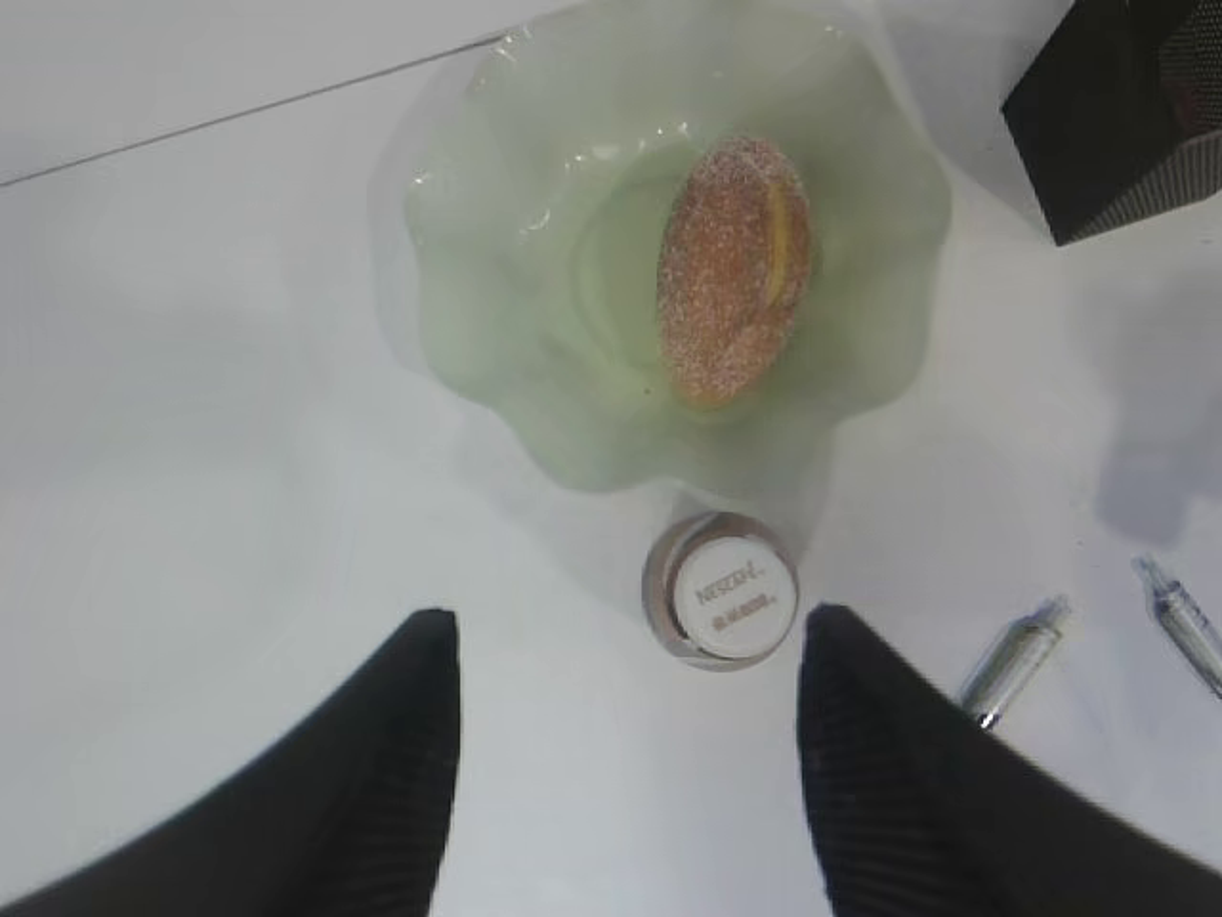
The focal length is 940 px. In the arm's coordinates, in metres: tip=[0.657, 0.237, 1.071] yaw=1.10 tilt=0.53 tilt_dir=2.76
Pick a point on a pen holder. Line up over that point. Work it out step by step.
Pen holder: pixel (1114, 115)
Where the gripper would land: (651, 616)
Gap right in the image ~ 0.170 m
Gap up in the image ~ 0.184 m
Image right, in the arm's axes = (cos(yaw), sin(yaw)) = (cos(1.10), sin(1.10)) = (0.454, 0.891)
Image up, in the arm's axes = (-sin(yaw), cos(yaw)) = (-0.891, 0.454)
Move = gap right * image right + gap up * image up = 0.170 * (0.454, 0.891) + 0.184 * (-0.891, 0.454) = (-0.087, 0.235) m
Goal = tip + move = (0.657, 0.237) + (-0.087, 0.235) = (0.570, 0.472) m
Distance to move = sqrt((-0.087)**2 + 0.235**2) = 0.251 m
Lined up before the move (within 0.02 m)? 0.251 >= 0.02, so no
